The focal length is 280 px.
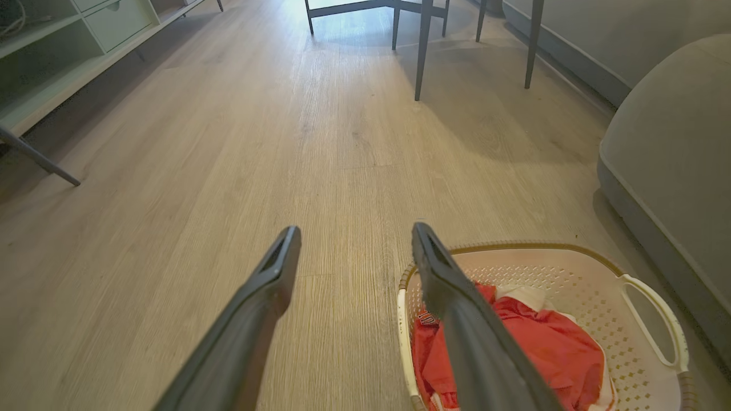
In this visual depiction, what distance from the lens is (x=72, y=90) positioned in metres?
0.981

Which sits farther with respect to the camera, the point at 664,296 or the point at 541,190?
the point at 541,190

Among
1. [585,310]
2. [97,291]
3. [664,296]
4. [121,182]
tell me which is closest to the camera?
[585,310]

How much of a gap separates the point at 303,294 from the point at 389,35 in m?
1.354

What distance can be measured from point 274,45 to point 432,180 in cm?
126.0

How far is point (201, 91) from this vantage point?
119.5 centimetres

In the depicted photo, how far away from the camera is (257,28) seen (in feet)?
5.593

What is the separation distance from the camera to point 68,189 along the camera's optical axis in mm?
837

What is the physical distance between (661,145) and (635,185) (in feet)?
0.259

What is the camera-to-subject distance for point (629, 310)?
33.2 centimetres

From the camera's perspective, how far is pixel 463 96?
3.165 ft

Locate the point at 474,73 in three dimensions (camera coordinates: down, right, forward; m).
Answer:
(-0.469, 0.430, 1.068)

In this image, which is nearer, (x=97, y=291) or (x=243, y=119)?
(x=97, y=291)

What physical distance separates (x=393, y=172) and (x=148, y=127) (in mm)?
965

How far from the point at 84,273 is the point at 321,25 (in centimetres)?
157.8

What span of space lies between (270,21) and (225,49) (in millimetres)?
448

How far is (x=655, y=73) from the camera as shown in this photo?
43.3cm

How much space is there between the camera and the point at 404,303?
1.130ft

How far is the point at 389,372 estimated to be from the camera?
427 mm

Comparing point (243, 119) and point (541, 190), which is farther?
point (243, 119)

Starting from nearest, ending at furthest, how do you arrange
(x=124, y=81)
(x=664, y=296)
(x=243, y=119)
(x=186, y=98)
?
1. (x=664, y=296)
2. (x=243, y=119)
3. (x=186, y=98)
4. (x=124, y=81)

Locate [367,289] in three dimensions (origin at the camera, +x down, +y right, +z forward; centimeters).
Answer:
(18.1, 0.7, 52.7)

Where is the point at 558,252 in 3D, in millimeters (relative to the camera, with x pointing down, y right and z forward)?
(83, 277, 388)
